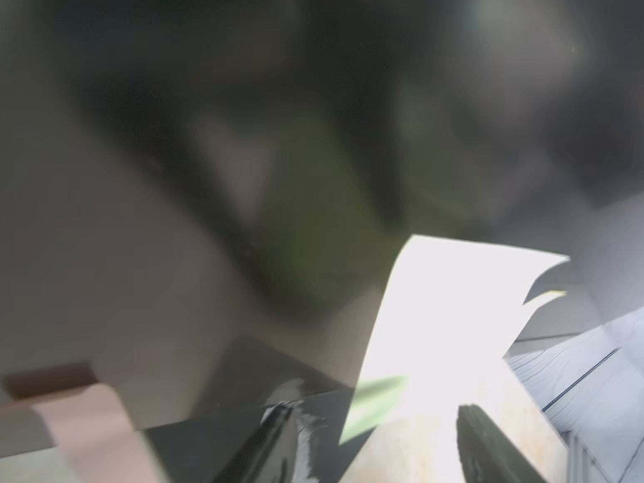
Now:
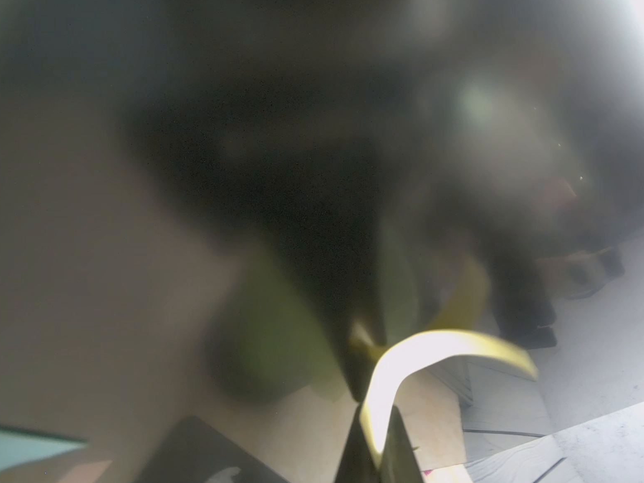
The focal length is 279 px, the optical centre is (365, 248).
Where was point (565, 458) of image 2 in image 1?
[619, 349]
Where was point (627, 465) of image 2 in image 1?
out of view
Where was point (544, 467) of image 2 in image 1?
[595, 359]
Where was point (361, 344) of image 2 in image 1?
moved
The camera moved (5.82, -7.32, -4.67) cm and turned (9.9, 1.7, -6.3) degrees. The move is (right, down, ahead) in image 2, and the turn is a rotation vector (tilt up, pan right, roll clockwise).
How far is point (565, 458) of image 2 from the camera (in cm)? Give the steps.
In image 1: (619, 349)
Lens distortion: small, but non-square pixels can throw off triangulation
Estimated depth ≈ 61.6 cm
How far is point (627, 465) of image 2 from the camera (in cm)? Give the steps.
In image 1: out of view, so can't triangulate
Estimated depth ≈ 55.8 cm
